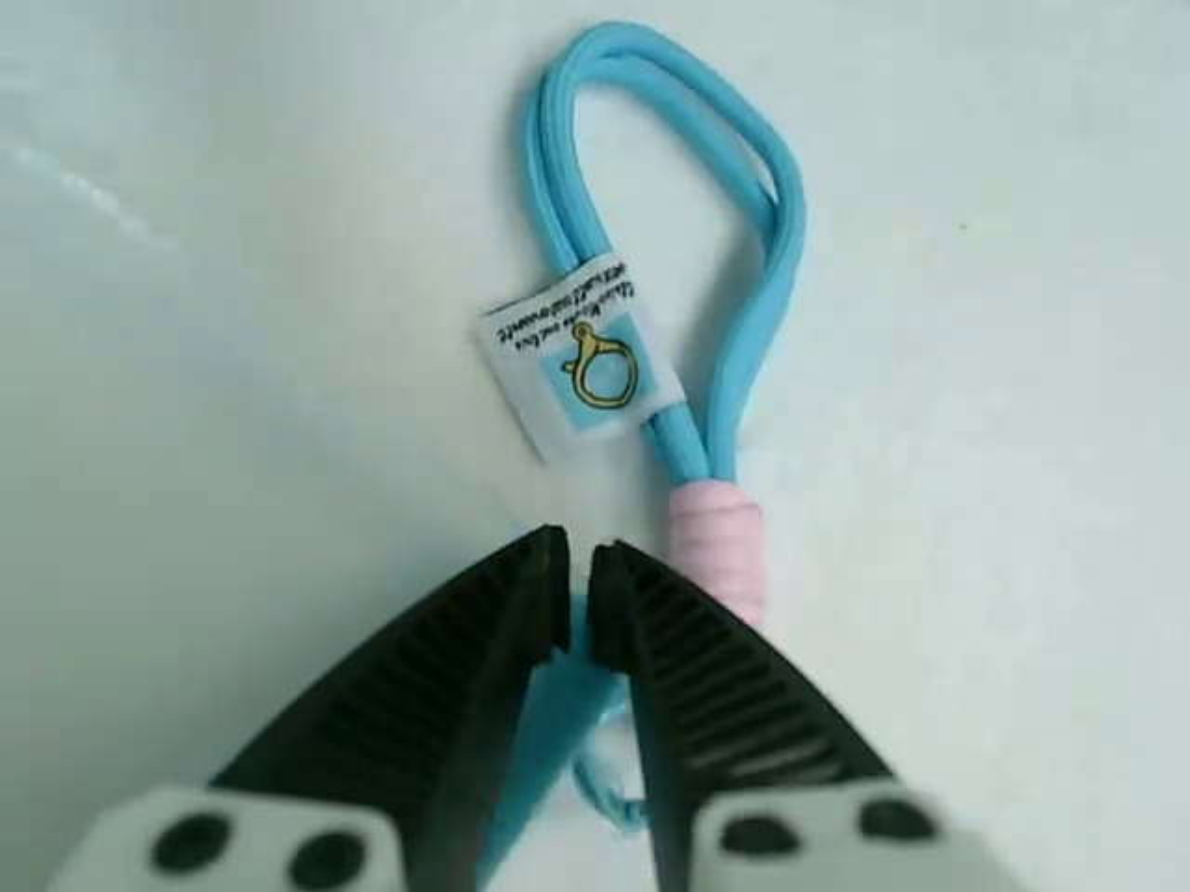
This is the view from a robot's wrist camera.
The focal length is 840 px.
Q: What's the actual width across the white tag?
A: 0.030 m
